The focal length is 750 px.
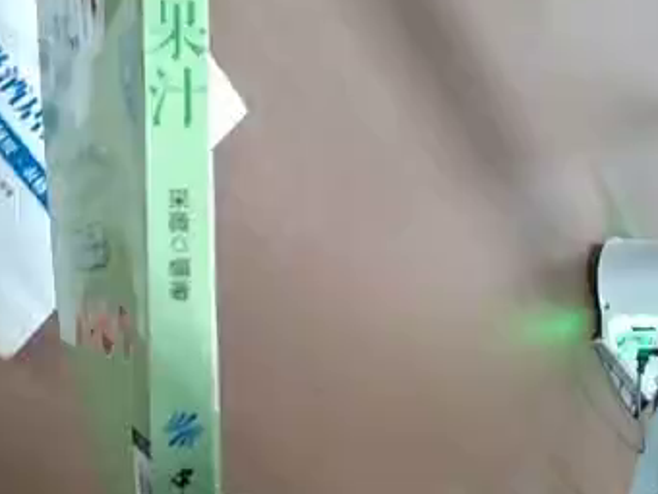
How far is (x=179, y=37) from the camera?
121 millimetres

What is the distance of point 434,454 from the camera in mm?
709

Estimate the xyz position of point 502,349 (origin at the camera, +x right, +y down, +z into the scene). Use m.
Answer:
(0.182, 0.110, 0.824)

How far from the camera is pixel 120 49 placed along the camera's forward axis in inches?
5.48

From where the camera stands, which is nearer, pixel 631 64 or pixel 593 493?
pixel 593 493

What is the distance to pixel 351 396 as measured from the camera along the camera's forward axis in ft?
2.083

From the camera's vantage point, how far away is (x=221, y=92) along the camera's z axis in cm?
50.6

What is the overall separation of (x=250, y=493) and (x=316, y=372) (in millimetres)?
114

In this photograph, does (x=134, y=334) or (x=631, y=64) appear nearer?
(x=134, y=334)

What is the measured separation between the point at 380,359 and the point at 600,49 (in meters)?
0.681

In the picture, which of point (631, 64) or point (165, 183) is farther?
point (631, 64)

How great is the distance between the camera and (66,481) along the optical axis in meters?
0.432

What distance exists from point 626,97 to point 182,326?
1165mm

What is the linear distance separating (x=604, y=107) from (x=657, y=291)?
0.970ft

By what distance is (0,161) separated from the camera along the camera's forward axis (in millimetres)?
387

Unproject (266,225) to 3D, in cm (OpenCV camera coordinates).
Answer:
(-5.0, -1.6, 58.9)

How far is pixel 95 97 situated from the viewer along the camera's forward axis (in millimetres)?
169

